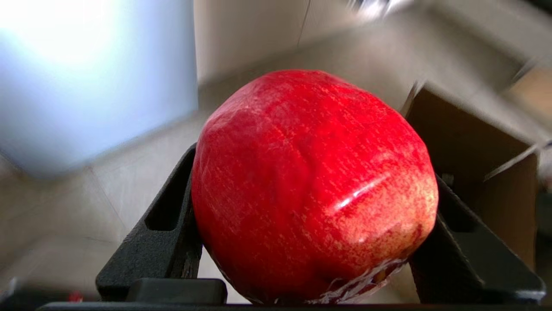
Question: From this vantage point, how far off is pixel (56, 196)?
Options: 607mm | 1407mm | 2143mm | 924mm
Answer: 924mm

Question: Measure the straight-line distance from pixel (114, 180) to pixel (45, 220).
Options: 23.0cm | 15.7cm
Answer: 23.0cm

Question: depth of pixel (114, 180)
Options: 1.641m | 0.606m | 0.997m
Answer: 0.997m

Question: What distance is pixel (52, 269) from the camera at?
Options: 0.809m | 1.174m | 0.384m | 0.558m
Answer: 0.809m

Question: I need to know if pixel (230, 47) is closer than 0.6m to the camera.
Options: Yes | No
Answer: No

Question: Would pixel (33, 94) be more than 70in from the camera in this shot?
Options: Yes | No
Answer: No

